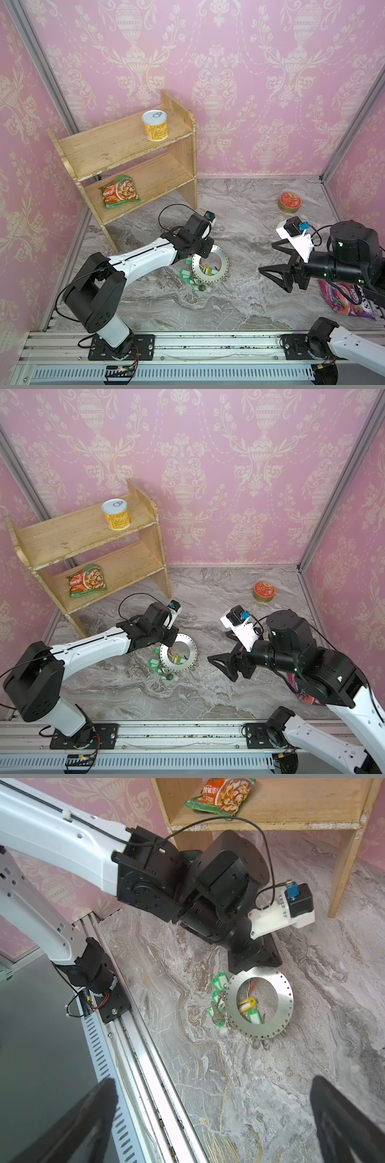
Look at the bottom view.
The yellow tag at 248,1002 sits 376 mm from the gripper's fingertips.
